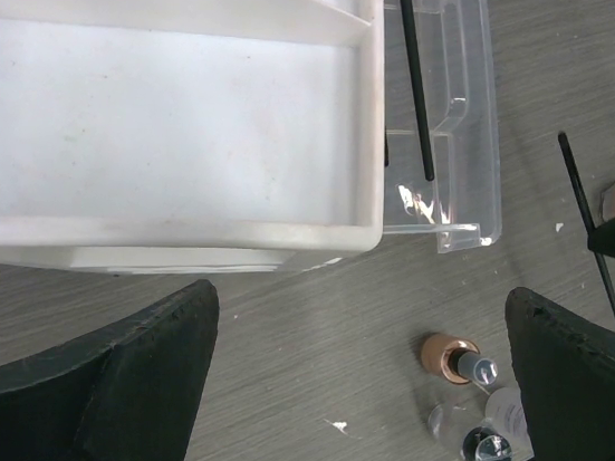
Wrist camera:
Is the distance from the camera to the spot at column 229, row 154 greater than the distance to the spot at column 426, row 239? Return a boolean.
False
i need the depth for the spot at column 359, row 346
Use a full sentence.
The range from the camera to the spot at column 359, row 346 is 42 centimetres.
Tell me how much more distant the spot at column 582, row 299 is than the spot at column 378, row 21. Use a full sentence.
The difference in camera distance, the spot at column 582, row 299 minus the spot at column 378, row 21, is 23 centimetres.
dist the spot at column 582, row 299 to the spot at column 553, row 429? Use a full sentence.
The estimated distance from the spot at column 553, row 429 to the spot at column 582, row 299 is 40 centimetres.
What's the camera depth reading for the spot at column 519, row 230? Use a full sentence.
The spot at column 519, row 230 has a depth from the camera of 44 centimetres.
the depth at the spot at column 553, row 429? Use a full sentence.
The camera sees the spot at column 553, row 429 at a depth of 10 centimetres.
